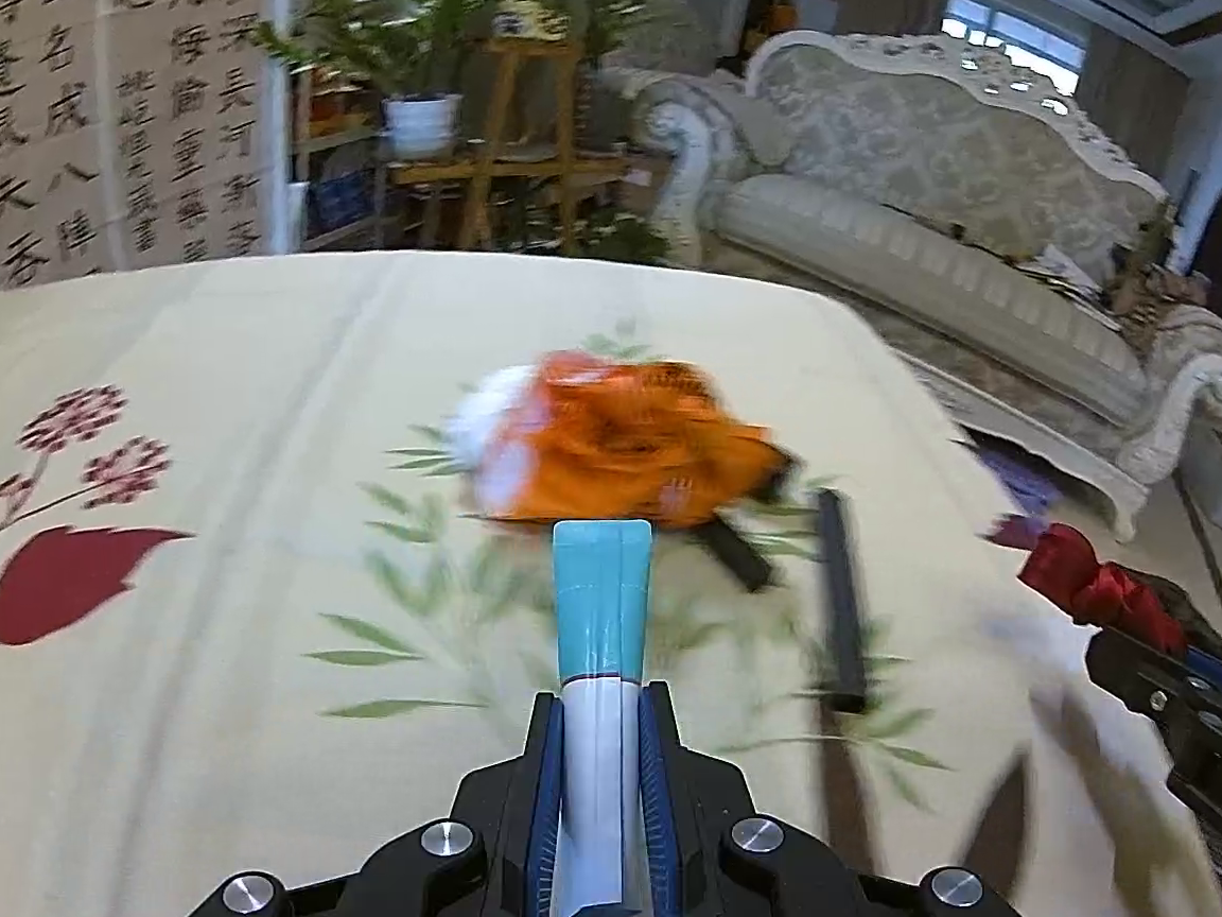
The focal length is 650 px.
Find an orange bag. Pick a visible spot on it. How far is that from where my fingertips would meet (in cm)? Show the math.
Where the fingertips would meet: pixel (598, 722), depth: about 13.1 cm
Orange bag: pixel (623, 439), depth: about 19.6 cm
Forward = object depth - fingertip depth = 19.6 - 13.1 = 6.5 cm
Right of the fingertips: about 0.7 cm
Down from the fingertips: about -6.9 cm
Straight-line distance = sqrt(forward^2 + right^2 + down^2) = sqrt(6.5^2 + 0.7^2 + (-6.9)^2) = 9.5 cm
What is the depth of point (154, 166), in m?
0.693
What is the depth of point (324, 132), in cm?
111.7
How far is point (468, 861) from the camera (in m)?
0.071
